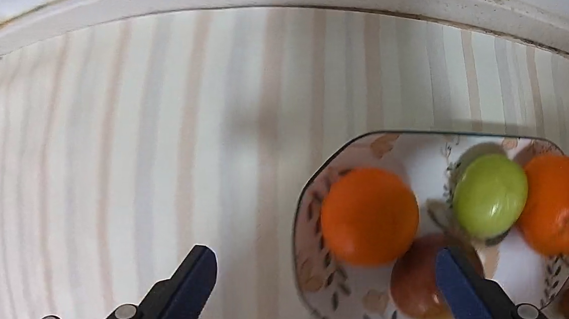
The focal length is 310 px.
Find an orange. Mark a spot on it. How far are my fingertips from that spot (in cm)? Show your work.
Where the fingertips would meet: at (324, 242), depth ≈ 13.1 cm
Orange: at (371, 216), depth ≈ 17.0 cm
Ahead = object depth - fingertip depth = 17.0 - 13.1 = 3.9 cm
Right of the fingertips ≈ 2.6 cm
Down from the fingertips ≈ -0.5 cm
Total distance = √(ahead² + right² + down²) = √(3.9² + 2.6² + (-0.5)²) = 4.7 cm
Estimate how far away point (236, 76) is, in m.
0.228
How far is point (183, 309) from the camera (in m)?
0.081
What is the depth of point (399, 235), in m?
0.176
